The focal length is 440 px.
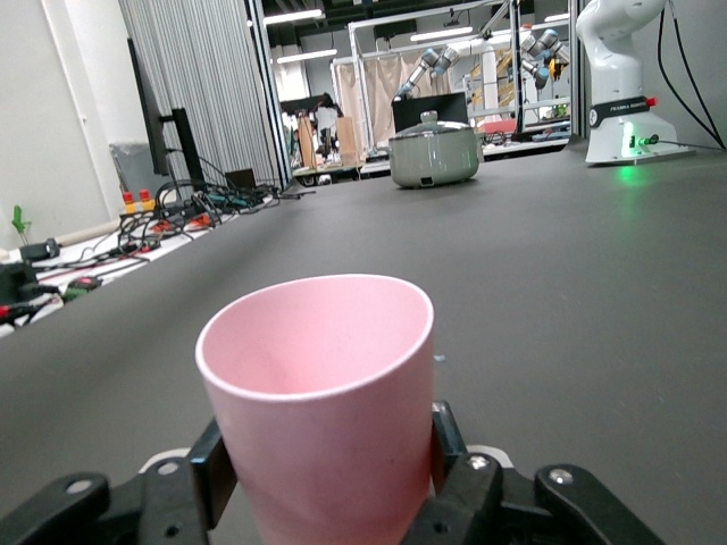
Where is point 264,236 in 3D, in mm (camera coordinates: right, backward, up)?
(-191, -818, 75)

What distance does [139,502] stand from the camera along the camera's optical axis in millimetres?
104

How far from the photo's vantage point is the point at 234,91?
2.756 metres

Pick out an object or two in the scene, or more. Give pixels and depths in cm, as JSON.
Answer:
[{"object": "pink cup", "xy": [324, 397], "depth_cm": 9.3}]

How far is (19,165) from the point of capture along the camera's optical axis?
241.5 centimetres

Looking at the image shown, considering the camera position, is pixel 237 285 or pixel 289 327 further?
pixel 237 285

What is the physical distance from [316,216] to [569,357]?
0.789 metres

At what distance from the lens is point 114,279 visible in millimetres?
667

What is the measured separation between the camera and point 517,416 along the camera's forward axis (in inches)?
8.23

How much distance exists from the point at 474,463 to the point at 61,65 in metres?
2.916

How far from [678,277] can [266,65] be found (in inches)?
67.10

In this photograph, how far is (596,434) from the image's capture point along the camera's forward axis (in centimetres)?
18.9

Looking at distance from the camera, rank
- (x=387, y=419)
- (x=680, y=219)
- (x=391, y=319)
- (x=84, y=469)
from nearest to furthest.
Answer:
(x=387, y=419) < (x=391, y=319) < (x=84, y=469) < (x=680, y=219)

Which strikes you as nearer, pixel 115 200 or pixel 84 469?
pixel 84 469

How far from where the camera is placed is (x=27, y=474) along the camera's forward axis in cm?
22.4

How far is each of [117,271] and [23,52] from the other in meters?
2.332

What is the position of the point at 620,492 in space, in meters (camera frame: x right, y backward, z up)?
(0.092, -0.158, -0.078)

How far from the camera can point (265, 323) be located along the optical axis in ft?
0.478
